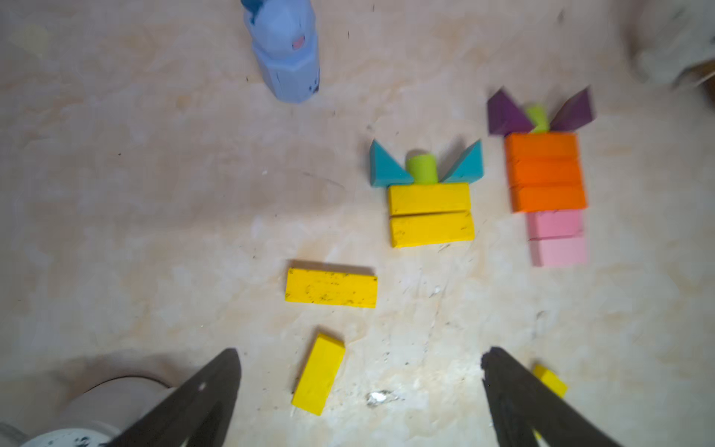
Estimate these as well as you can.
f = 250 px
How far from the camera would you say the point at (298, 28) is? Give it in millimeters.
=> 204 mm
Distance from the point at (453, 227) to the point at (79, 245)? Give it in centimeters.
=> 37.5 cm
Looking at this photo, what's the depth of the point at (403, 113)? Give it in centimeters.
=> 29.8 cm
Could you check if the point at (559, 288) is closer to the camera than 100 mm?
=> No
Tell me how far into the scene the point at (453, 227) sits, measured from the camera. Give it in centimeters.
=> 27.3 cm
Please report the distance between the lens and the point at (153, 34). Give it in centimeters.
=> 27.5 cm
